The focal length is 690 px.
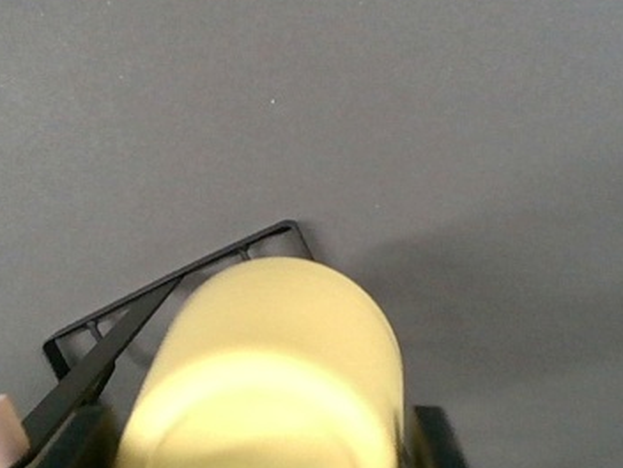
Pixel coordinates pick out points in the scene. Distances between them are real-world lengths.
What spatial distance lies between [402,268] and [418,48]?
0.100 metres

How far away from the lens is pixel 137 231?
1.040 ft

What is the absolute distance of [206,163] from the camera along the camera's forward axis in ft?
1.024

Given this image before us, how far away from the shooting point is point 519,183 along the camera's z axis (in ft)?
1.028

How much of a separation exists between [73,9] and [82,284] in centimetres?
12.6

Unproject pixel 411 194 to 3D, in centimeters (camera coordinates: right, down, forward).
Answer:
(4.5, -1.8, 31.4)

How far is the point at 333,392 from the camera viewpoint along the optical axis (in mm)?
128

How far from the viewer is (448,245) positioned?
0.318m

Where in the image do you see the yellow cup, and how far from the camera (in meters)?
(261, 442), 0.129 meters

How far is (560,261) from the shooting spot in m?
0.319

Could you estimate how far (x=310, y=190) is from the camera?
1.029 feet

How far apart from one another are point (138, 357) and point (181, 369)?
206 mm

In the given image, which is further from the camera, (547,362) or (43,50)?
(547,362)

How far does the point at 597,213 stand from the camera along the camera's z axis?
315 mm

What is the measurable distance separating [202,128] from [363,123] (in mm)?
73

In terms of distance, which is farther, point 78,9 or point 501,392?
point 501,392

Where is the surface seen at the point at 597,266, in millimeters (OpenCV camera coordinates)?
(131, 15, 319)
